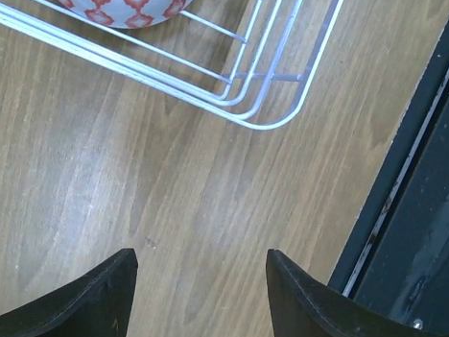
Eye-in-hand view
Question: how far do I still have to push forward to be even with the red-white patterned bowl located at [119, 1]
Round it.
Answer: 14 cm in the pointing direction.

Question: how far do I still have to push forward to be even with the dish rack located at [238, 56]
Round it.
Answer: 18 cm in the pointing direction.

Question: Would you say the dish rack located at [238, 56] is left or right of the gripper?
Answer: My answer: right.

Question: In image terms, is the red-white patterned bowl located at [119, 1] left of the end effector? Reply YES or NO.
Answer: YES

